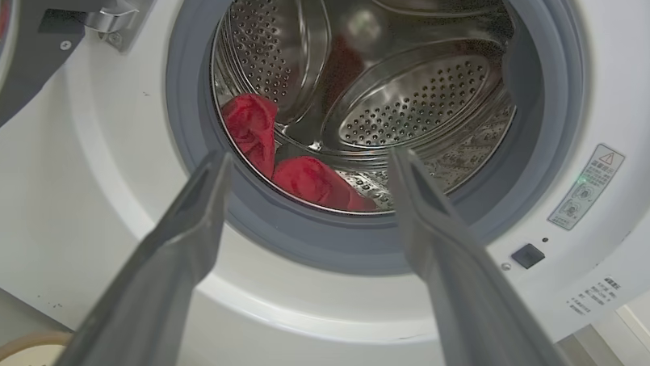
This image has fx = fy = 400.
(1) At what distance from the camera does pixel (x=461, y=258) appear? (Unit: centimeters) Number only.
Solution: 7.5
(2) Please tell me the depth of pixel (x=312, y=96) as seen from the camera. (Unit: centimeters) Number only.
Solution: 74.3
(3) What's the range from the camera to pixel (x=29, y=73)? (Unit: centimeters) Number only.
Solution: 26.0
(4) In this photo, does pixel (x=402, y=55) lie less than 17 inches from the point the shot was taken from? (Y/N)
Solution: N
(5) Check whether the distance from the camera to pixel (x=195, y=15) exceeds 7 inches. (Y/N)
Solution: Y
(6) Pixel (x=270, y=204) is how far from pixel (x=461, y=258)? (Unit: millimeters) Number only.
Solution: 383
